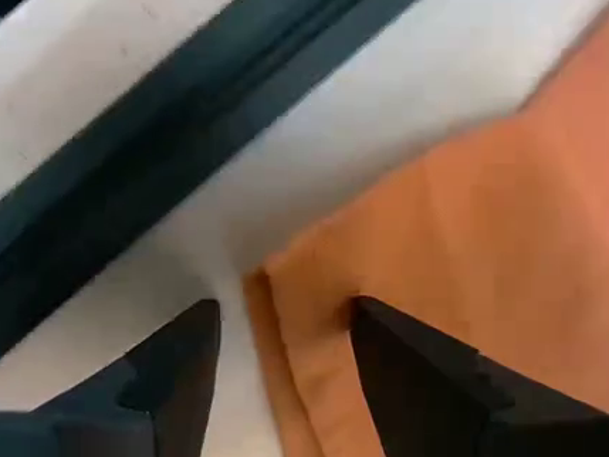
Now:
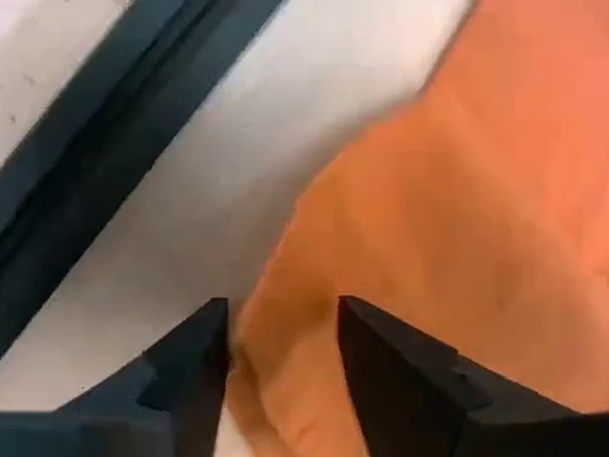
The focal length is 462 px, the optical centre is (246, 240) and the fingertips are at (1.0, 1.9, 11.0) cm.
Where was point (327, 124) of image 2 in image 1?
[413, 131]
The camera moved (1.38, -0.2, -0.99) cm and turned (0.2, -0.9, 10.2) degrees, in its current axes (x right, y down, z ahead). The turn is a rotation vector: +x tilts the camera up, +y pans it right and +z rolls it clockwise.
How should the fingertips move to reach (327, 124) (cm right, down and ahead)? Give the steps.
In image 1: (413, 131)
Lens distortion: small
Corrected for the turn = (413, 131) rotated by (-0.2, 0.9, -10.2) degrees = (399, 103)
Shift in x = 399 - 327 = 72 px
Pixels from centre = 399 - 246 = 153 px
Depth = (focal length · move right - pixels from centre · move ahead) / shift = (462 · 1.38 - 153 · (-0.99)) / 72 = (637.56 - (-151.47)) / 72 = 789.03 / 72 = 11.0 cm
Right of the camera = (x - centre x) · depth / focal length = (327 - 246) · 11.0 / 462 = 1.9 cm
Down from the camera = (y - centre y) · depth / focal length = (124 - 240) · 11.0 / 462 = -2.8 cm
Offset = (right, down, depth) - fingertips = (1.9, -2.8, 11.0) - (1.0, 1.9, 11.0) = (0.9, -4.7, 0.0) cm
If I closed now, would that point be between the fingertips? no
